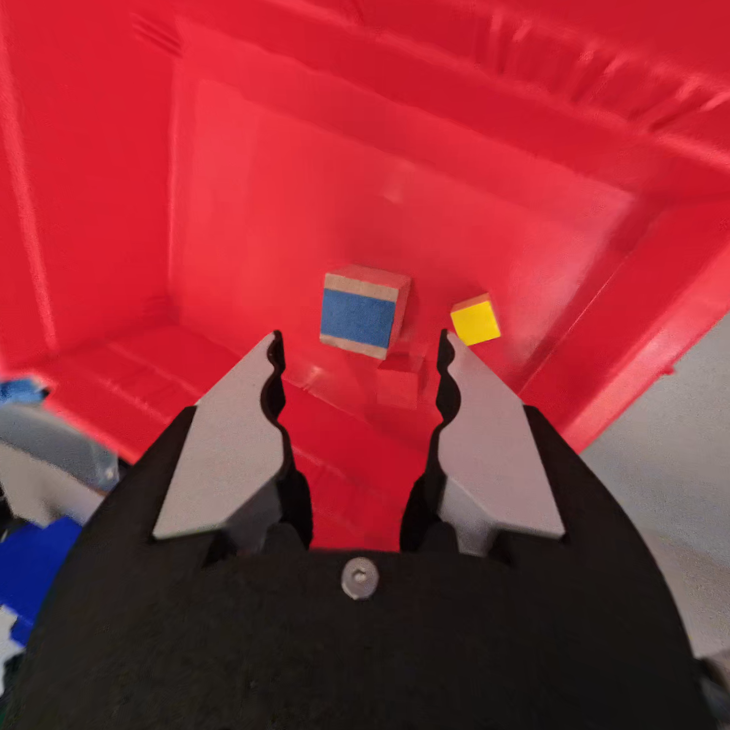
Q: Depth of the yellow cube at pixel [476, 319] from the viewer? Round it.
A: 16 cm
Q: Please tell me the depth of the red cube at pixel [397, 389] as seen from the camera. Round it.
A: 18 cm
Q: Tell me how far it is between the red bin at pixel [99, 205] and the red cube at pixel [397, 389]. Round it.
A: 20 cm
